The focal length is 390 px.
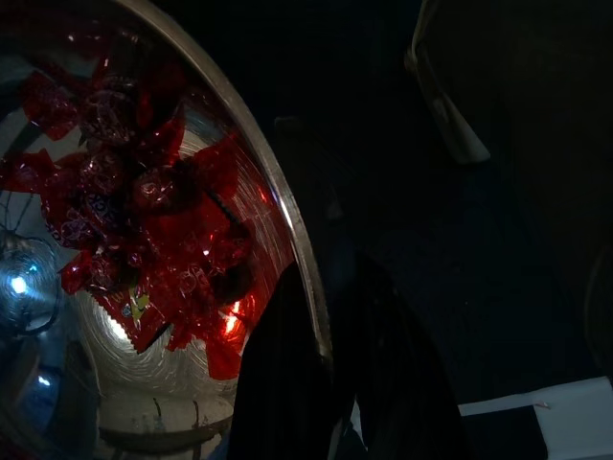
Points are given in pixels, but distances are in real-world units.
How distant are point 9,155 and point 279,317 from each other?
149mm

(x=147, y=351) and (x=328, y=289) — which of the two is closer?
(x=328, y=289)

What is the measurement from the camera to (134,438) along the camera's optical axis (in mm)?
164

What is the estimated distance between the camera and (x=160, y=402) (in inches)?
6.49

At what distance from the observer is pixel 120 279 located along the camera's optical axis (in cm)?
15.3

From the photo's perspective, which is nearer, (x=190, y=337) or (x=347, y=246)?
(x=347, y=246)

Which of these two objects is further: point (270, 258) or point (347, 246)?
point (270, 258)

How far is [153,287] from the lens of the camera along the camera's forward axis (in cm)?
15.1

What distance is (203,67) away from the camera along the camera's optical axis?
2.95 inches

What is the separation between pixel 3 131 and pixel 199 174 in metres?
0.084

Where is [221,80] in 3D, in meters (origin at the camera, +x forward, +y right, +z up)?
(0.074, -0.017, 0.028)

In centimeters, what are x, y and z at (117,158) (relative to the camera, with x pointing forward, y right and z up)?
(13.9, -6.9, 2.5)

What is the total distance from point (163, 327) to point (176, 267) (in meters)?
0.029

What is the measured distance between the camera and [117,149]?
138mm

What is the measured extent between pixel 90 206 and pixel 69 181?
0.62 inches

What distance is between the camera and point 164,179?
136mm

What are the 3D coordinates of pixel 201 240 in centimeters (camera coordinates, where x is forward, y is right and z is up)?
(14.2, -3.9, -0.4)

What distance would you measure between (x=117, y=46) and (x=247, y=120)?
78 mm

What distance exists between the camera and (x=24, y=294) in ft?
0.569

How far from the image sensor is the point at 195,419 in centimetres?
15.9

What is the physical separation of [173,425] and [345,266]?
127 mm
